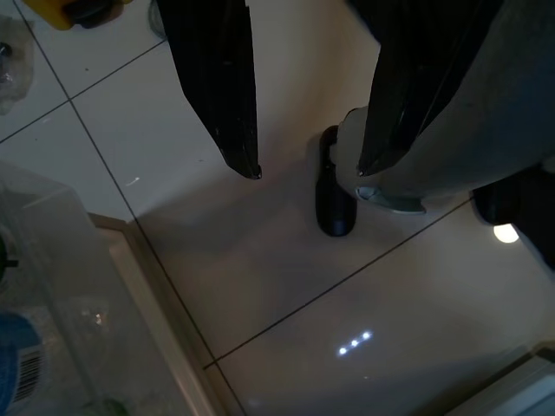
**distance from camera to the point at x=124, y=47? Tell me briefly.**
Looking through the camera, the point at x=124, y=47 is about 66.3 cm away.

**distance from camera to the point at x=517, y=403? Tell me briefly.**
Looking through the camera, the point at x=517, y=403 is about 47.1 cm away.

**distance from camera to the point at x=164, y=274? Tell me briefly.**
Looking through the camera, the point at x=164, y=274 is about 61.3 cm away.

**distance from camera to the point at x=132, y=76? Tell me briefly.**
Looking through the camera, the point at x=132, y=76 is about 66.0 cm away.

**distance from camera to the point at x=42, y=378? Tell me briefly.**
Looking through the camera, the point at x=42, y=378 is about 16.8 cm away.

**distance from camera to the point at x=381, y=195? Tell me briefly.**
Looking through the camera, the point at x=381, y=195 is about 28.4 cm away.

